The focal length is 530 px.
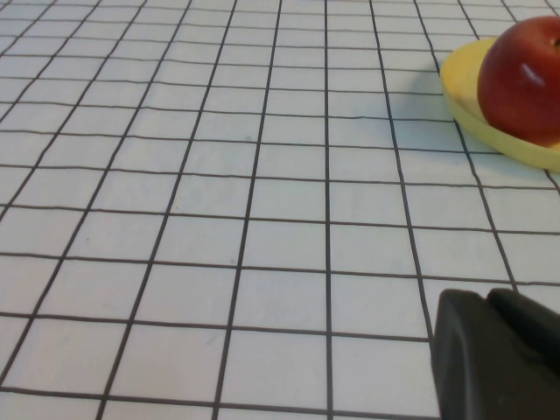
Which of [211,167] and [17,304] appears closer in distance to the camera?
[17,304]

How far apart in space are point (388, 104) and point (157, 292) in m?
0.237

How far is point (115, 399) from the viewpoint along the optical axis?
0.769 ft

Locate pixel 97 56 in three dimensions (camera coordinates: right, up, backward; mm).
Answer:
(-160, 144, -477)

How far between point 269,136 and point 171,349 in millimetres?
183

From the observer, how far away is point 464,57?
0.439m

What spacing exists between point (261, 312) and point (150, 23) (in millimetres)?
375

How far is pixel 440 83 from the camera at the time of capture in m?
0.434

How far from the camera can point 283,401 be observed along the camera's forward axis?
232mm

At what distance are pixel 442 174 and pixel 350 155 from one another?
0.062 m

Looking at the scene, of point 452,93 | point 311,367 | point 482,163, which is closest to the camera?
point 311,367

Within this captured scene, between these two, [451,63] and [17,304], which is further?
[451,63]

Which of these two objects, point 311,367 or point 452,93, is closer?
point 311,367

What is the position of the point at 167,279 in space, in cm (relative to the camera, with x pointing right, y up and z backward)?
(-5.9, -3.4, -28.4)

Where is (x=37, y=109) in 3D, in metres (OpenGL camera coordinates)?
(-0.185, 0.083, -0.412)

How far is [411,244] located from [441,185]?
5.9 centimetres

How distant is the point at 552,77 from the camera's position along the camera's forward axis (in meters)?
0.311

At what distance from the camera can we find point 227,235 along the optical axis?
30.8 centimetres

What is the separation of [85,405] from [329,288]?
0.128m

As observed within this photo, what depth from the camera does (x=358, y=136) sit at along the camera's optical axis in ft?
1.245

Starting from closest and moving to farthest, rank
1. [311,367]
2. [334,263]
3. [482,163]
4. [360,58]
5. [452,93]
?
1. [311,367]
2. [334,263]
3. [482,163]
4. [452,93]
5. [360,58]

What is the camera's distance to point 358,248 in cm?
29.8

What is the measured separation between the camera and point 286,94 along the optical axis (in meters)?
0.425
